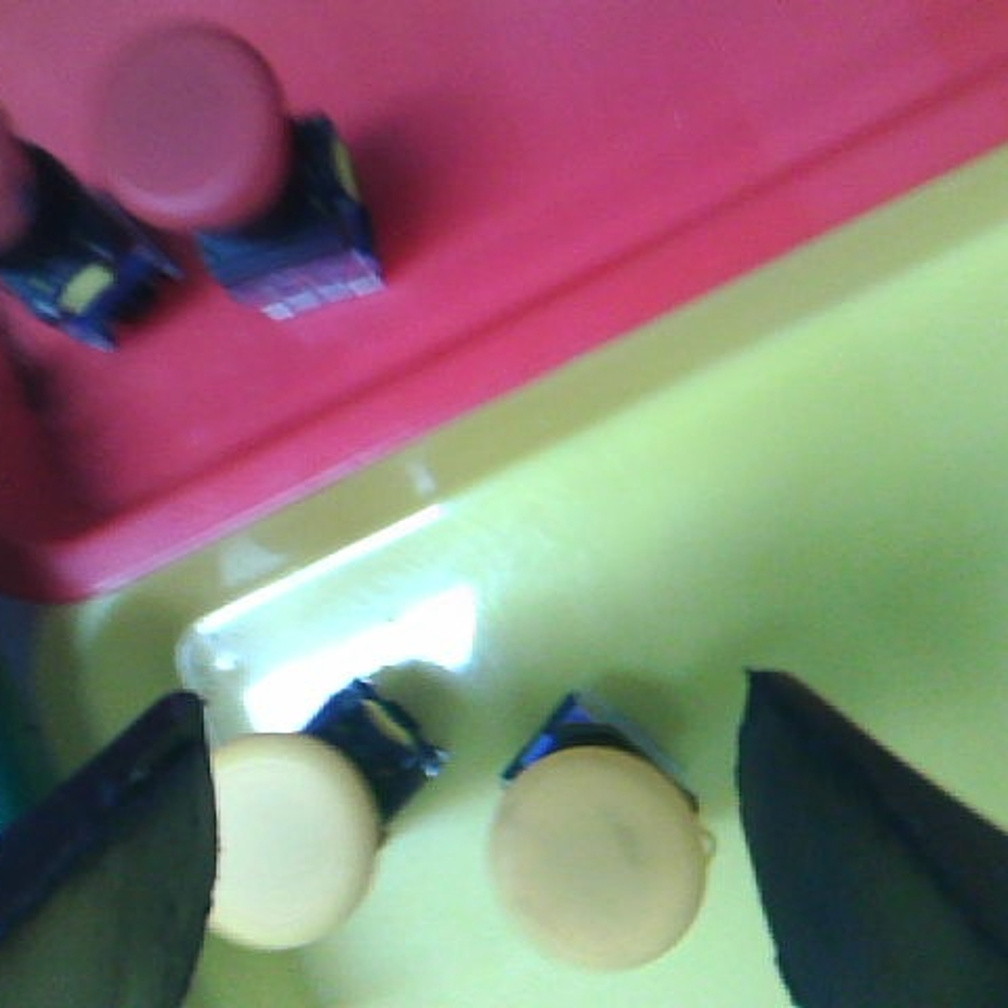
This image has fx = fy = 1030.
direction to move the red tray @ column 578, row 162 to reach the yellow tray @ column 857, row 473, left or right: right
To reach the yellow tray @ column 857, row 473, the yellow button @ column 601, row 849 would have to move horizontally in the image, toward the right.
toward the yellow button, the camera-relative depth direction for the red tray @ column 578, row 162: closer
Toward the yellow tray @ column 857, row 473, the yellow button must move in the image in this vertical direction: up.
